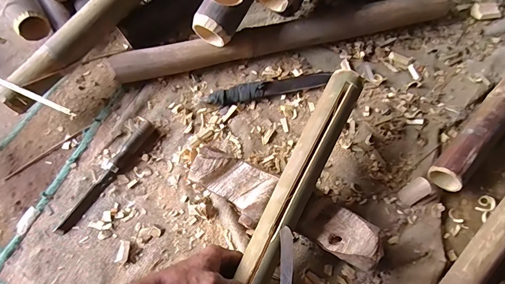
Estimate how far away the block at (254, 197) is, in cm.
52.3
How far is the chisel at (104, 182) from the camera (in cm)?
57.6
